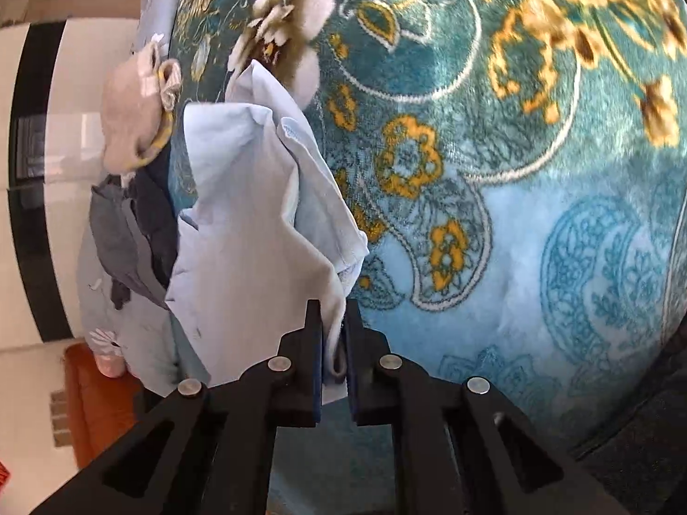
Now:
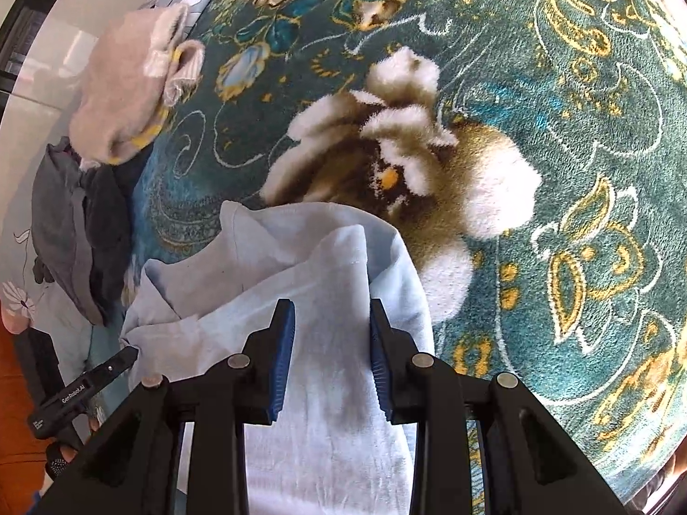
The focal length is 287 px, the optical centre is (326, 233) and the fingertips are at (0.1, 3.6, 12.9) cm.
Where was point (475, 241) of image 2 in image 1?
[312, 40]
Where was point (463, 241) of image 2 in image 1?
[307, 45]
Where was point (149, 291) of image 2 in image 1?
[184, 229]
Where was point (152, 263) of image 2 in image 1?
[185, 211]
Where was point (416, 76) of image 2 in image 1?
out of view
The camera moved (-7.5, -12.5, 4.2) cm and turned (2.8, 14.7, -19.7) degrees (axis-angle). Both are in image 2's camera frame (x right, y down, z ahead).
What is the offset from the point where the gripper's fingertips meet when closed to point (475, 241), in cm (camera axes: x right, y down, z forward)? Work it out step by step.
Same point in image 1: (312, 40)
Lens distortion: too large to triangulate
Depth by eye ≈ 11.8 cm
Right of the camera ≈ 6.7 cm
Down from the camera ≈ 0.4 cm
Offset = (right, down, depth) - fingertips = (6.7, 0.4, 11.8) - (0.1, 3.6, 12.9) = (6.6, -3.2, -1.1) cm
Is that point where the fingertips would close? no
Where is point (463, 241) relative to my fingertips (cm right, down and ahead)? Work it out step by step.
Same point in image 1: (307, 45)
Lens distortion: too large to triangulate
Depth by eye ≈ 12.2 cm
Right of the camera ≈ 6.3 cm
Down from the camera ≈ 0.3 cm
Offset = (right, down, depth) - fingertips = (6.3, 0.3, 12.2) - (0.1, 3.6, 12.9) = (6.2, -3.3, -0.7) cm
Is that point where the fingertips would close? no
